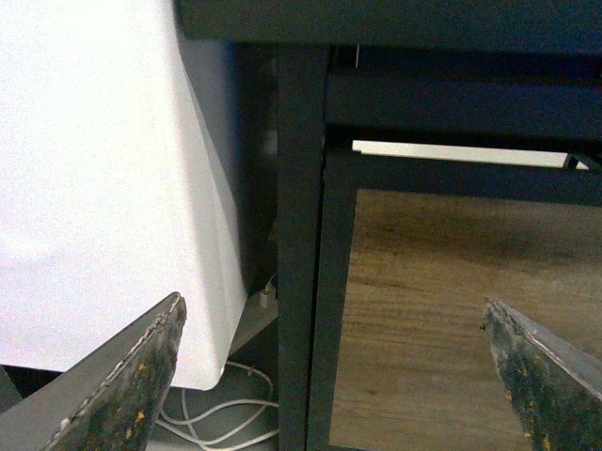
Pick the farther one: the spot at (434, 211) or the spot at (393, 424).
spot at (393, 424)
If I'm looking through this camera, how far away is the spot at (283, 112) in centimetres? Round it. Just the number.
25
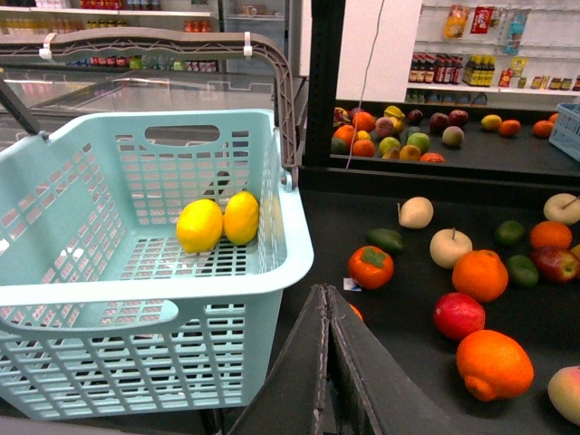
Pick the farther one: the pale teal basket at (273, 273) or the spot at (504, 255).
spot at (504, 255)
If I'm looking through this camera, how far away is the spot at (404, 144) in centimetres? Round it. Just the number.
142
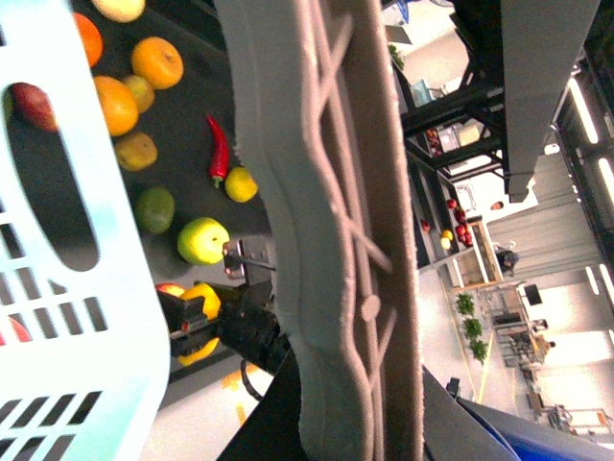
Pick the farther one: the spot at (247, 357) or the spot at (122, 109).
spot at (122, 109)
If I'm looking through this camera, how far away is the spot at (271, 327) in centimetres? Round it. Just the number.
39
